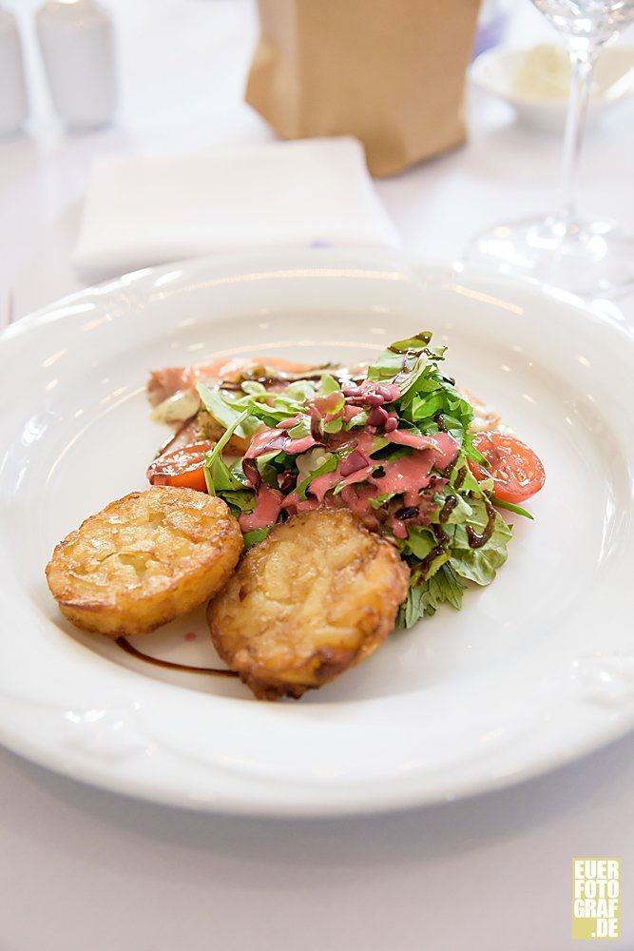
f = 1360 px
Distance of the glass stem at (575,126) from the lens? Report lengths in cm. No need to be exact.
I'd say 67 cm.
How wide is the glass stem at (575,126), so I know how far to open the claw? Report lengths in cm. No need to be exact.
1 cm, roughly.
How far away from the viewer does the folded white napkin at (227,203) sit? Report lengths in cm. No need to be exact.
Roughly 71 cm from the viewpoint.
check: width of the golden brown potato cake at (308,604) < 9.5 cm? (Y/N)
Y
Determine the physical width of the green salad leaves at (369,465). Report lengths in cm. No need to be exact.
Something like 12 cm.
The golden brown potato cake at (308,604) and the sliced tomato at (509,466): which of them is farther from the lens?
The sliced tomato sits farther back.
